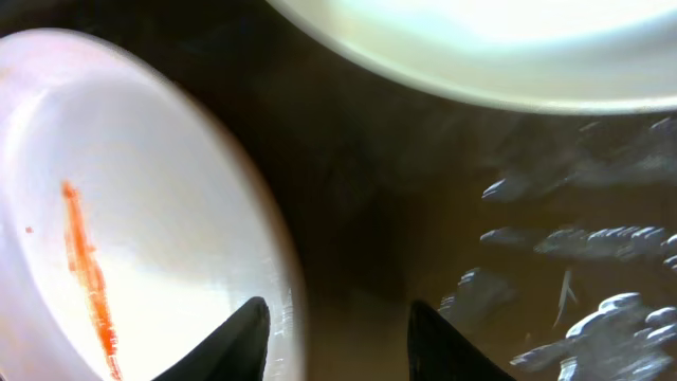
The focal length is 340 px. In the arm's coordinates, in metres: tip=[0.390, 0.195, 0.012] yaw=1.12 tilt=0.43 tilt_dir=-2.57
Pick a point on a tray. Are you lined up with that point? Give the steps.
Tray: pixel (424, 181)
Spot straight below the gripper: (357, 283)
Offset right in the image ≈ 0.019 m
Offset up in the image ≈ 0.036 m
Image right, in the arm's axes = (cos(yaw), sin(yaw)) = (cos(1.12), sin(1.12)) = (0.436, 0.900)
Image up, in the arm's axes = (-sin(yaw), cos(yaw)) = (-0.900, 0.436)
Move = offset right × image right + offset up × image up = 0.019 × (0.436, 0.900) + 0.036 × (-0.900, 0.436) = (-0.024, 0.033) m
Target = tip + move = (0.390, 0.195) + (-0.024, 0.033) = (0.366, 0.228) m
Length of the move = √((-0.024)² + 0.033²) = 0.041 m
Lined up (within 0.02 m)? 0.041 ≥ 0.02, so no
